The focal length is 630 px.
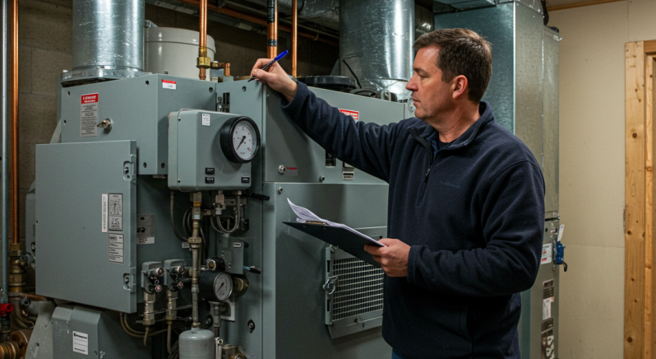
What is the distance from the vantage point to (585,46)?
387 centimetres

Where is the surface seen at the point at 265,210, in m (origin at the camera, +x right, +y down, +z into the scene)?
(-0.18, 0.09, 1.83)

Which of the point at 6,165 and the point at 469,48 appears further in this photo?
the point at 6,165

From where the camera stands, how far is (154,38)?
2296 mm

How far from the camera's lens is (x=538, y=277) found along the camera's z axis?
3290 mm

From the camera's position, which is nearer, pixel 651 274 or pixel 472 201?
pixel 472 201

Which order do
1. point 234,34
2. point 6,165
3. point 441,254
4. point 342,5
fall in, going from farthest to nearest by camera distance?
point 234,34 > point 342,5 > point 6,165 > point 441,254

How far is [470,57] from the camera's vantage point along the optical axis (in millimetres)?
1654

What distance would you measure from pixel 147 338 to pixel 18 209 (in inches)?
42.4

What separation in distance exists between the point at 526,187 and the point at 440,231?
0.24 meters

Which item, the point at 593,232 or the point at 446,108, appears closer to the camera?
the point at 446,108

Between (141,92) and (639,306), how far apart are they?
3161mm

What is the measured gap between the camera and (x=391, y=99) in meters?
2.48

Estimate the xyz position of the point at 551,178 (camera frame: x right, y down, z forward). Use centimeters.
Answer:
(122, -1, 344)

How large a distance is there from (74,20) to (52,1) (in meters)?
0.87

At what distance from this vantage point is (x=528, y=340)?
3.23 metres

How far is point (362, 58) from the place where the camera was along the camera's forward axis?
295 centimetres

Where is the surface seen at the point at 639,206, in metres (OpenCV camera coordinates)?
(1.82, 0.16, 3.67)

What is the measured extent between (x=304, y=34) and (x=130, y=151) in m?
2.21

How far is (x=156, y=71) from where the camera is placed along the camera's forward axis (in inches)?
91.3

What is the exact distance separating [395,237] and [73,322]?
1019 millimetres

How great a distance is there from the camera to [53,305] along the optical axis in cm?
217

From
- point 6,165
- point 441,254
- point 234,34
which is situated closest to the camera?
point 441,254
